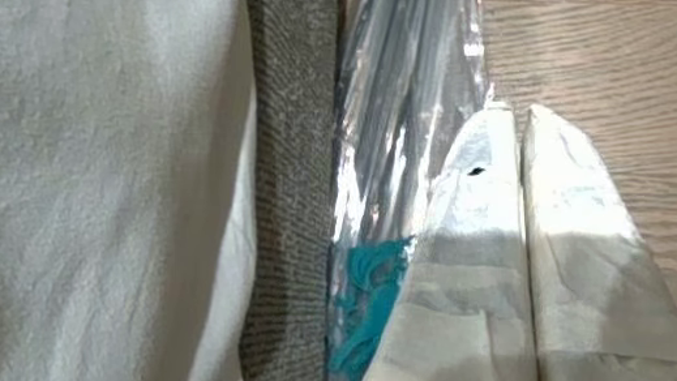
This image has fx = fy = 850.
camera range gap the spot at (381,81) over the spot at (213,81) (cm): 36.0
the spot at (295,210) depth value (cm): 39.6
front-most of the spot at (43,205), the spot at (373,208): spot at (43,205)
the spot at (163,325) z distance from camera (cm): 21.6
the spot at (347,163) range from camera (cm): 59.4
